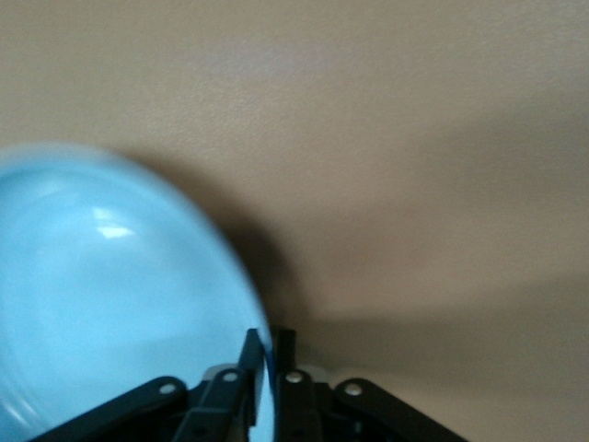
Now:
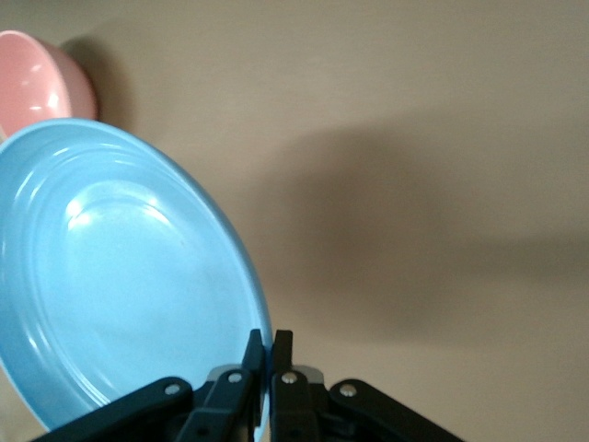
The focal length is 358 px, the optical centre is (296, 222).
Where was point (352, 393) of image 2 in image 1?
on the gripper
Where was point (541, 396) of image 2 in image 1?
out of view
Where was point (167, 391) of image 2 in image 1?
on the gripper
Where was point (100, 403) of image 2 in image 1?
out of view
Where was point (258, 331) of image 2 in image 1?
on the gripper
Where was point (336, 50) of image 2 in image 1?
out of view
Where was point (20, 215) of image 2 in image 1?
out of view
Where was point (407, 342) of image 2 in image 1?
hidden
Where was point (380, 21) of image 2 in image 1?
out of view
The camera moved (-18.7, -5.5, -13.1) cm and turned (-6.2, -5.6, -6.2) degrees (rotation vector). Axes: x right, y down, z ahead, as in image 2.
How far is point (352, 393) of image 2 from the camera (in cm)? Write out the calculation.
Match in image 1: it moves with the camera, so can't triangulate
Depth by eye ≈ 10.8 cm
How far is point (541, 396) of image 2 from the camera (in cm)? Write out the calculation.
Match in image 1: out of view, so can't triangulate
Depth by eye ≈ 31.4 cm
